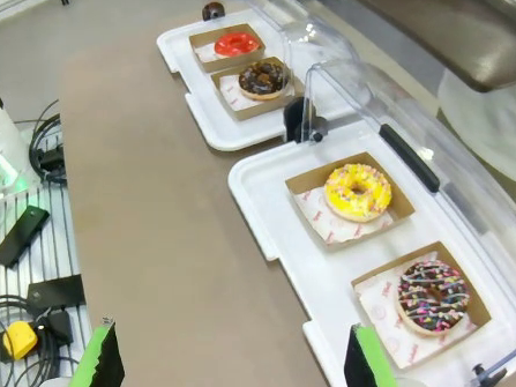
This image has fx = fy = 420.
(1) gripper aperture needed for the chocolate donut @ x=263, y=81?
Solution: I'd estimate 8.7 cm.
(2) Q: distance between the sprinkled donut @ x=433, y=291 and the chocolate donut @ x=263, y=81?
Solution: I'd say 48.9 cm.
